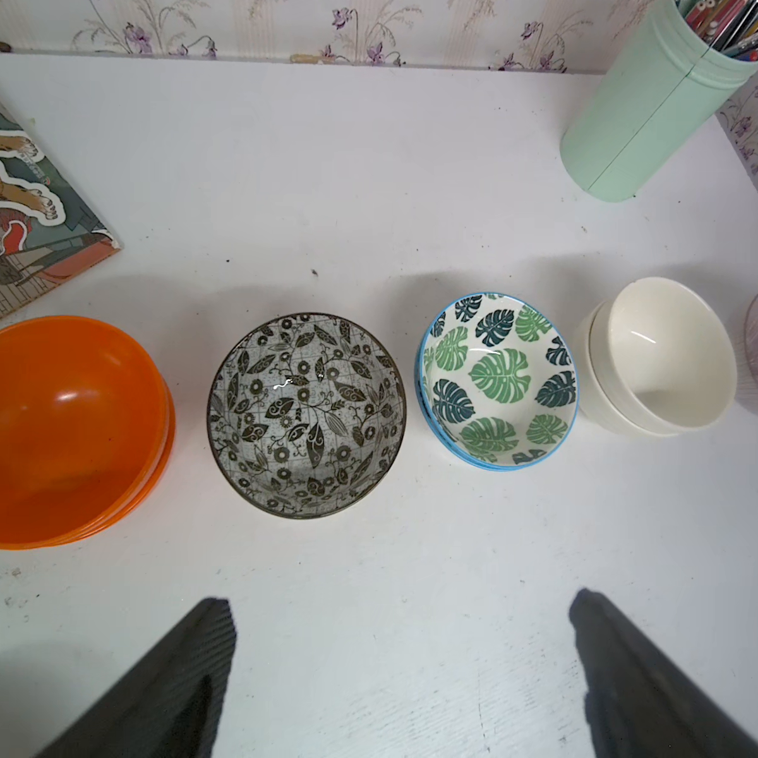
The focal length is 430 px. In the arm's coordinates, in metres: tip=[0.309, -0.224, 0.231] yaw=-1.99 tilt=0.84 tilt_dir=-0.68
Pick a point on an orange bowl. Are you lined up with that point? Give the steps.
Orange bowl: at (44, 422)
Going straight down, the gripper lands at: (317, 559)
Gap right in the picture ≈ -0.168 m
Gap up in the picture ≈ 0.076 m
Picture right, in the arm's axes = (cos(yaw), sin(yaw)) = (cos(-1.99), sin(-1.99)) = (-0.407, -0.913)
Picture up, in the arm's axes = (-sin(yaw), cos(yaw)) = (0.913, -0.407)
Move = gap right × picture right + gap up × picture up = -0.168 × (-0.407, -0.913) + 0.076 × (0.913, -0.407) = (0.138, 0.122) m
New position = tip + move = (0.309, -0.224) + (0.138, 0.122) = (0.447, -0.102) m
Distance to move = √(0.138² + 0.122²) = 0.184 m
Lined up (within 0.02 m)? 0.184 ≥ 0.02, so no
